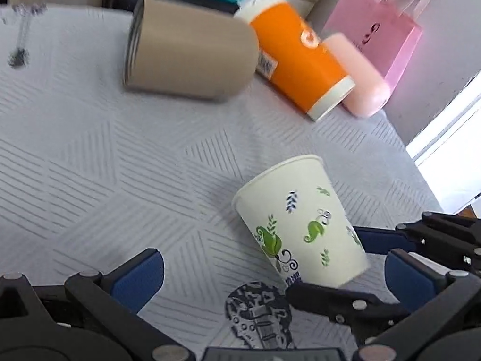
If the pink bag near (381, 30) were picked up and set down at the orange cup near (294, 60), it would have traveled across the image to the left.
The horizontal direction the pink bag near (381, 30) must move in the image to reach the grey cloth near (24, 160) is left.
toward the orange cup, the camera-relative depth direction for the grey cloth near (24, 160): farther
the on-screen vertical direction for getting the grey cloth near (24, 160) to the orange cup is up
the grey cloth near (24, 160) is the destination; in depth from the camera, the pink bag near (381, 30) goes closer
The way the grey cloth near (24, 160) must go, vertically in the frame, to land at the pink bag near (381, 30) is up.
